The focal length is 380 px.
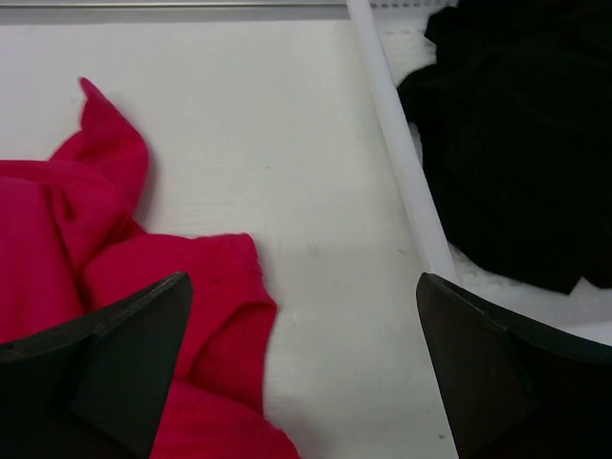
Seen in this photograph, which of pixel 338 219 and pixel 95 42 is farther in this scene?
pixel 95 42

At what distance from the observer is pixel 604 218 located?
0.834 ft

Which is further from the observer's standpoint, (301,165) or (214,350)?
(301,165)

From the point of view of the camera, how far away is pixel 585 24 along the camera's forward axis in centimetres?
26.9

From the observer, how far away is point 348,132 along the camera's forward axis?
315 mm

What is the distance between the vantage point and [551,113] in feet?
0.81

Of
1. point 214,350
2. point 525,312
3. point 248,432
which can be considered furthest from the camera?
point 525,312

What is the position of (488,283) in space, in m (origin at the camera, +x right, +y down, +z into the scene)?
(0.130, 0.039, 0.262)

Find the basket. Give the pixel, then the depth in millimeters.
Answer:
[517, 124], 250 millimeters

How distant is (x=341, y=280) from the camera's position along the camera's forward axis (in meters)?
0.27

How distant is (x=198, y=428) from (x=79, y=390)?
0.14 meters

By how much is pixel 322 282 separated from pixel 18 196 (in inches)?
8.09

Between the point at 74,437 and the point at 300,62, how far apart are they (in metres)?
0.33

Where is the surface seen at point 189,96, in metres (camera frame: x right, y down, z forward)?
(-0.098, -0.114, 0.325)

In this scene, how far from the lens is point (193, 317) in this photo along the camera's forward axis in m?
0.23

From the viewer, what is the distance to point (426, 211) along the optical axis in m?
0.17

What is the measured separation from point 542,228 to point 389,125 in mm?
141

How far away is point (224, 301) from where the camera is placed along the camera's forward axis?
23.4cm
